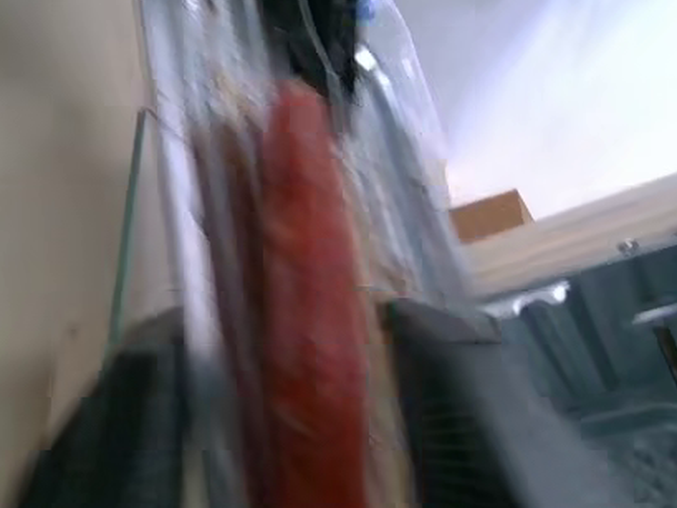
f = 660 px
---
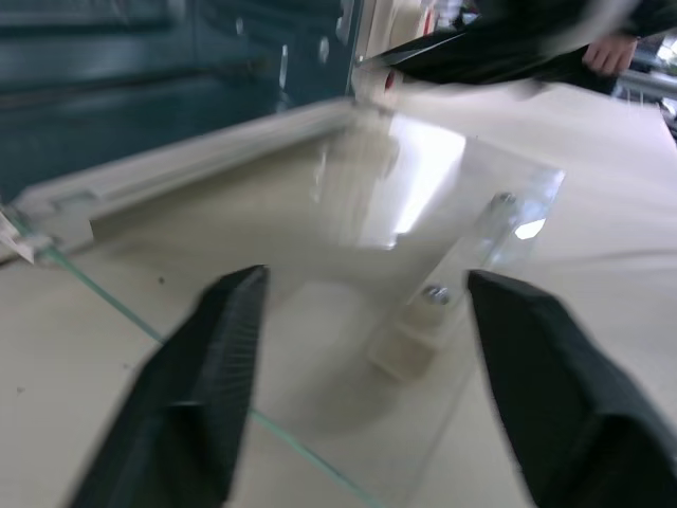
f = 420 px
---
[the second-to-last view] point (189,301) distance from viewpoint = 9.4 centimetres
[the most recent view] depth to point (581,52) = 17.2 centimetres
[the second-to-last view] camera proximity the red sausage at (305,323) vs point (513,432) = Point (513,432)
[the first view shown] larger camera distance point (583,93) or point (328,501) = Point (583,93)
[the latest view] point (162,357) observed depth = 6.7 centimetres
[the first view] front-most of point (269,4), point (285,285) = Point (285,285)
